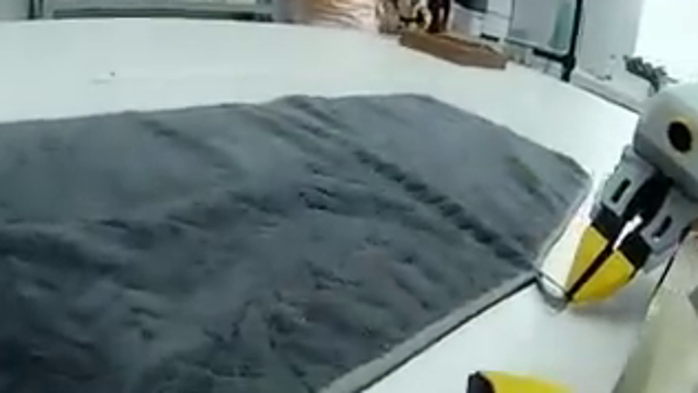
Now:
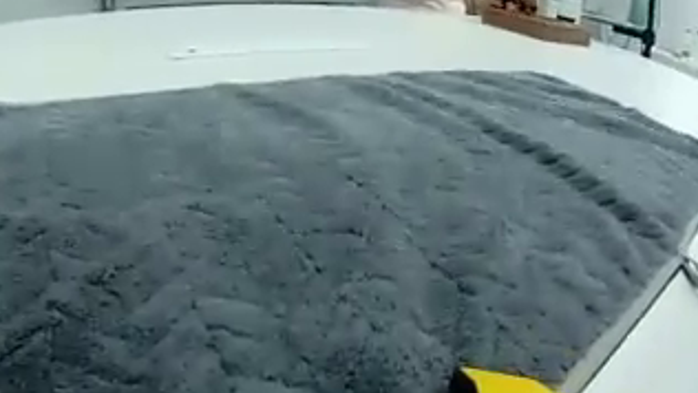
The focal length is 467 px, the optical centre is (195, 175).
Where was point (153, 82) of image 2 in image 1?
[76, 106]
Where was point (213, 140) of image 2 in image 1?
[124, 168]
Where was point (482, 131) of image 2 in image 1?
[359, 160]
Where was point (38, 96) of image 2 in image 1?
out of view
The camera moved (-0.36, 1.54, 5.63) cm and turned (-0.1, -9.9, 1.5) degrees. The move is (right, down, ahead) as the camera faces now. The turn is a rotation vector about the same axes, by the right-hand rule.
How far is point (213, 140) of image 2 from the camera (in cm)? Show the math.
Same point in image 1: (124, 168)
Lens distortion: small
Without the rotation = (124, 168) rotated by (0.1, 9.9, -1.5) degrees = (205, 168)
Disparity in y = 168 - 140 = 28 px
Pixels from centre = 168 - 175 = -7 px
Depth = (focal length × move down - pixels from centre × move ahead) / disparity = (467 × 1.54 - (-7) × 5.63) / 28 = (719.18 - (-39.41)) / 28 = 758.59 / 28 = 27.1 cm
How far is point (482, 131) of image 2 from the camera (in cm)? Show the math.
Same point in image 1: (359, 160)
Lens distortion: too large to triangulate
Depth by eye ≈ 28.8 cm
